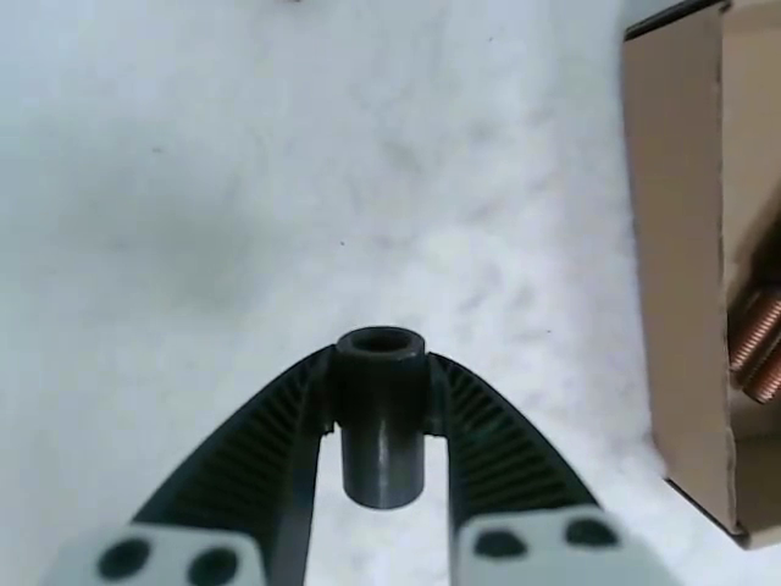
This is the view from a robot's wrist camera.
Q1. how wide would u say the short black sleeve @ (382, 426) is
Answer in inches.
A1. 0.8 in.

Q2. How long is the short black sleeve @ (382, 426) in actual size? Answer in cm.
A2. 4.2 cm.

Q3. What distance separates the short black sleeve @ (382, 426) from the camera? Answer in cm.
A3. 12.1 cm.

